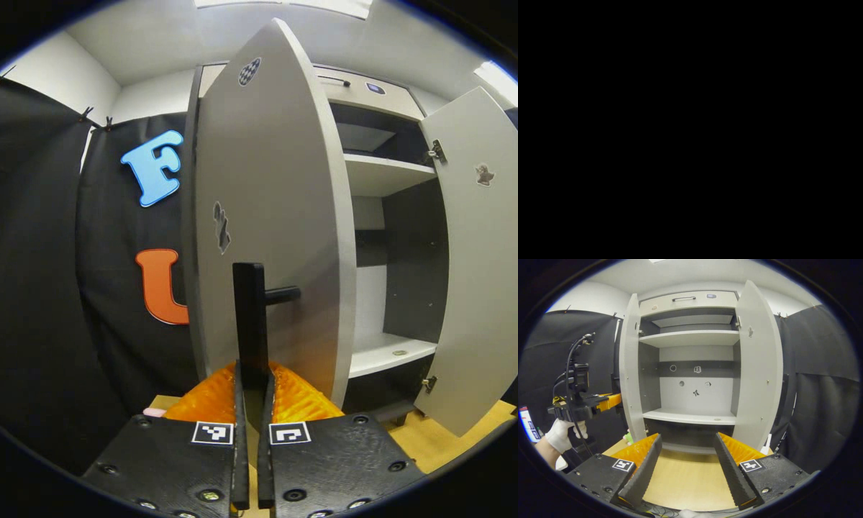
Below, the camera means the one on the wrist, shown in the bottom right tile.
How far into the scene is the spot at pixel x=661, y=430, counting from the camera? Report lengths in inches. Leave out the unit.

26.8

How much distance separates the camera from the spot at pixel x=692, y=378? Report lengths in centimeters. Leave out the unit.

78.6

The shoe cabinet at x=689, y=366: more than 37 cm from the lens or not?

Yes

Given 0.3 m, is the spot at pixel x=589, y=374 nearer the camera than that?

No

